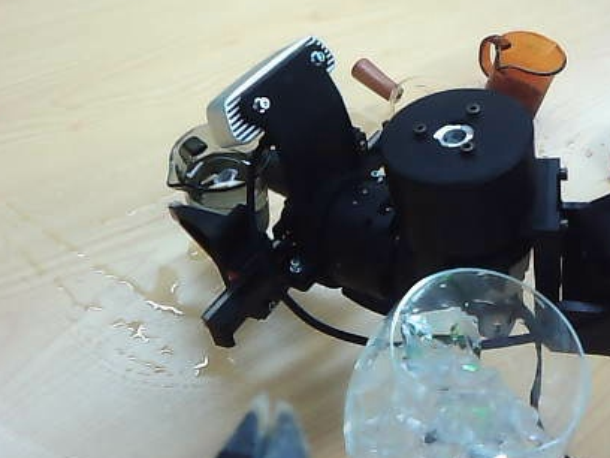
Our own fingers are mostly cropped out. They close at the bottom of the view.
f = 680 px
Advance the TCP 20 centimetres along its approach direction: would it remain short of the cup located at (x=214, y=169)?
yes

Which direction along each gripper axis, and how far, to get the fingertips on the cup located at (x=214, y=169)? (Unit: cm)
left: 6.3 centimetres, down: 12.0 centimetres, forward: 29.3 centimetres

